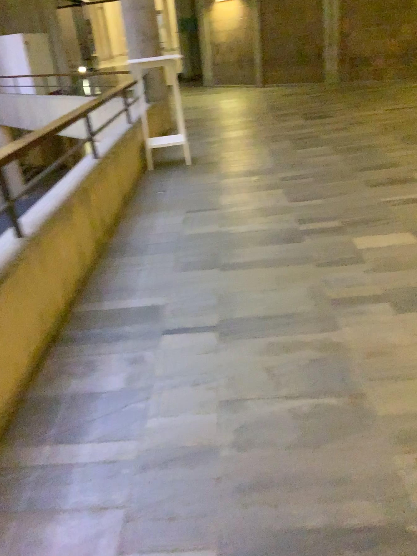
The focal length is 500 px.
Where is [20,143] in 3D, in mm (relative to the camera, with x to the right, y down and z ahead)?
(-955, -686, 2513)

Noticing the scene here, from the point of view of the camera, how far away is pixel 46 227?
2.79m

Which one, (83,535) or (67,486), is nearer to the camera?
(83,535)

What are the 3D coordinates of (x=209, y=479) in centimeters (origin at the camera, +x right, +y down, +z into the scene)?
(1, 70, 173)

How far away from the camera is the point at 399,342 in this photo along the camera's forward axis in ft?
7.55

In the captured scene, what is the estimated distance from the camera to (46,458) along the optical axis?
189 cm

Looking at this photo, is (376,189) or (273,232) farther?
(376,189)

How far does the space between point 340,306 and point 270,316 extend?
0.38m

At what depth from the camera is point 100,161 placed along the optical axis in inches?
160

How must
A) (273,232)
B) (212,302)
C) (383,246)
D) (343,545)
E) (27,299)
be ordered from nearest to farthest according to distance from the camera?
(343,545) < (27,299) < (212,302) < (383,246) < (273,232)

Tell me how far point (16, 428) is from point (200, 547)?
3.19 feet

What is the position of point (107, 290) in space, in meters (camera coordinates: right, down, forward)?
(-0.64, 0.08, 3.13)

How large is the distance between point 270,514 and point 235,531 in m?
0.12

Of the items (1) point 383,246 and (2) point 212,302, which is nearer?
(2) point 212,302

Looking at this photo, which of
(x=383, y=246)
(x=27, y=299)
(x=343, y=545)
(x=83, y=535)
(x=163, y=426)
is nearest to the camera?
(x=343, y=545)

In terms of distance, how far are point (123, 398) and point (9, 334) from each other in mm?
599

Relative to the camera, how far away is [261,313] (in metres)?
2.68

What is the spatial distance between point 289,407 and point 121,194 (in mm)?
3014

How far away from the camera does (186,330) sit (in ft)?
8.62

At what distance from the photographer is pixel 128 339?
8.54 feet

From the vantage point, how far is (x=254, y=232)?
148 inches

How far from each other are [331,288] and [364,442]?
1.18 metres

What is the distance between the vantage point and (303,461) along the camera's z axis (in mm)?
1762
